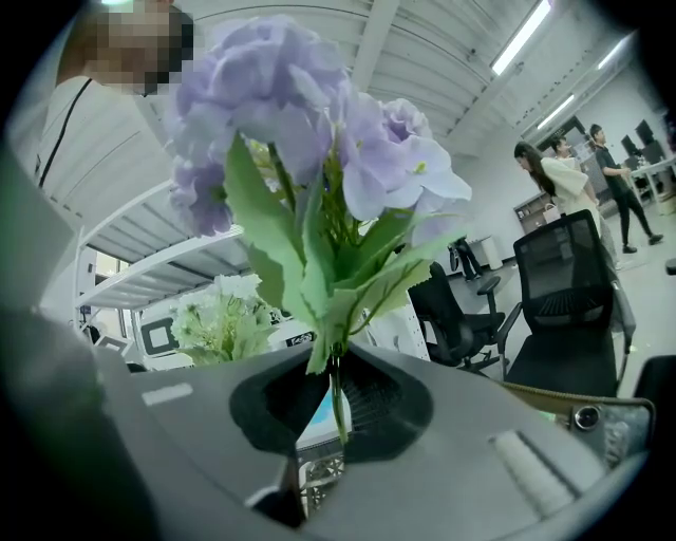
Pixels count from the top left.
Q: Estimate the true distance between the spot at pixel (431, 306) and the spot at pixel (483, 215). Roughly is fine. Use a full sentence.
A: distance from the spot at pixel (431, 306) to the spot at pixel (483, 215) is roughly 2.9 m
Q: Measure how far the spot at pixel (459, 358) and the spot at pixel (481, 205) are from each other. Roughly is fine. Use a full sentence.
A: The spot at pixel (481, 205) lies at a distance from the spot at pixel (459, 358) of about 3.0 m.
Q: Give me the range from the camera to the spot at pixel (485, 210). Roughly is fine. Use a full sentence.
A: The camera sees the spot at pixel (485, 210) at a depth of 2.3 m.
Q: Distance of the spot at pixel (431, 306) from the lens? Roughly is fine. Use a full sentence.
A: The z-distance from the camera to the spot at pixel (431, 306) is 0.9 m.
